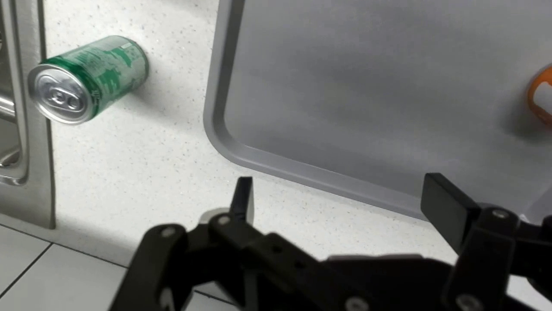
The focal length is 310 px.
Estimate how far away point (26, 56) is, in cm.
35.9
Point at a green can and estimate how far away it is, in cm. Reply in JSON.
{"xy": [85, 78], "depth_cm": 25.6}
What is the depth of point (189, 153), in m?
0.40
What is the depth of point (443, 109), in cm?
32.3
